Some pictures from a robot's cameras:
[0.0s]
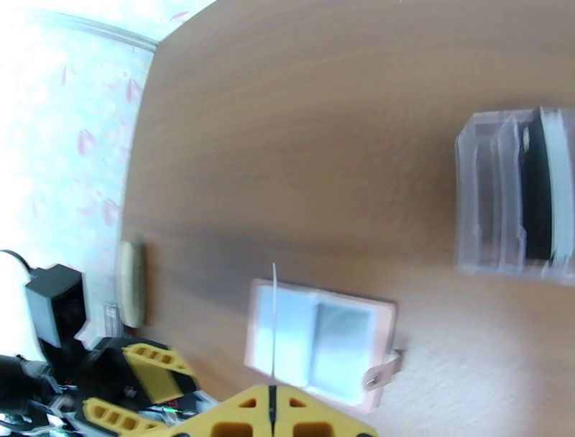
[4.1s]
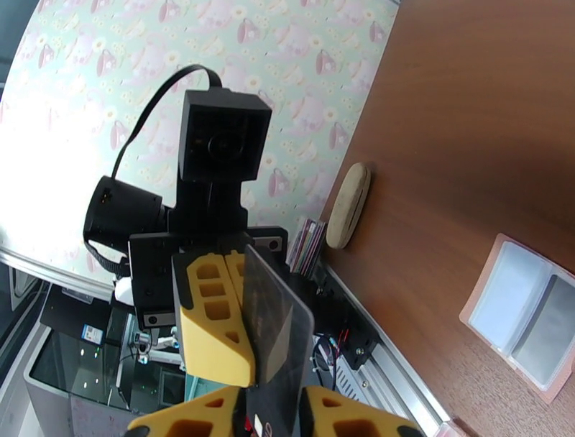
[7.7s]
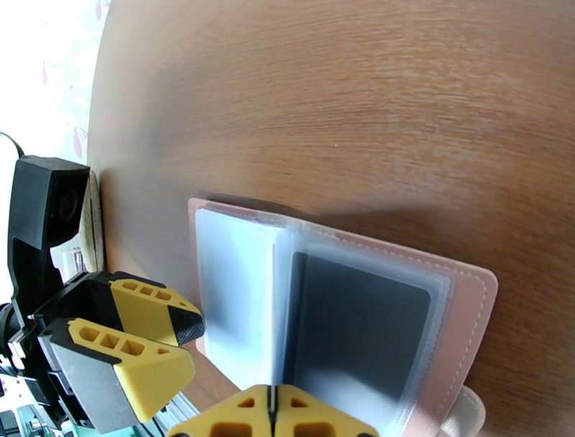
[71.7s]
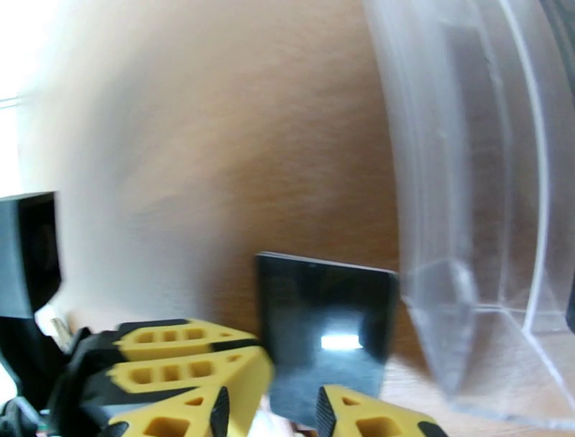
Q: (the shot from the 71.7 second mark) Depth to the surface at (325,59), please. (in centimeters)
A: 8.0
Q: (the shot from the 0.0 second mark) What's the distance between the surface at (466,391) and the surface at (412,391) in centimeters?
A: 4.9
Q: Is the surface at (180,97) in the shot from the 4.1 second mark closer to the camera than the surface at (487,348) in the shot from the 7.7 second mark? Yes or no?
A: No
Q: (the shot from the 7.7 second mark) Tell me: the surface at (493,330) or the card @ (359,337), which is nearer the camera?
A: surface at (493,330)
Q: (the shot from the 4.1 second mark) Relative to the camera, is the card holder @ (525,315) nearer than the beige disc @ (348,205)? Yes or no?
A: Yes
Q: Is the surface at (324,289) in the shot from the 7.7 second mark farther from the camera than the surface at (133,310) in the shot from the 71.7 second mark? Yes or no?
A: No
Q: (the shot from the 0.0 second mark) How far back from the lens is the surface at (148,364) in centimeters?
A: 19.4
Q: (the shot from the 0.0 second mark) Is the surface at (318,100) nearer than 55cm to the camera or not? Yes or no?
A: Yes
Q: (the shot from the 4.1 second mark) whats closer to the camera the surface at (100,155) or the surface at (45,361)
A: surface at (100,155)
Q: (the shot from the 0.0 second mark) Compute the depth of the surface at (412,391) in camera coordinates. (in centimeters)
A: 21.8
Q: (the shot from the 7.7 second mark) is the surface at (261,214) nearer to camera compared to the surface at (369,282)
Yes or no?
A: No
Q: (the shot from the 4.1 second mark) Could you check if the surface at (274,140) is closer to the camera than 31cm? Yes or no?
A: No
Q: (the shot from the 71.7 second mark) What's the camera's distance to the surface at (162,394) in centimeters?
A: 8.3
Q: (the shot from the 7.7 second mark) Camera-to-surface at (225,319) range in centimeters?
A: 15.6
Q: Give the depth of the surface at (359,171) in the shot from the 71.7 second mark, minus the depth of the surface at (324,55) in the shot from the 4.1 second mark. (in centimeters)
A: -53.1
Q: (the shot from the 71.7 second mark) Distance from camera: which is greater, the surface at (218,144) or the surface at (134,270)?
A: surface at (134,270)
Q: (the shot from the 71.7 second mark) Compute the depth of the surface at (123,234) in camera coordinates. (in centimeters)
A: 17.4
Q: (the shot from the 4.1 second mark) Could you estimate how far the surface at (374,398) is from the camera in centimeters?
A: 36.2
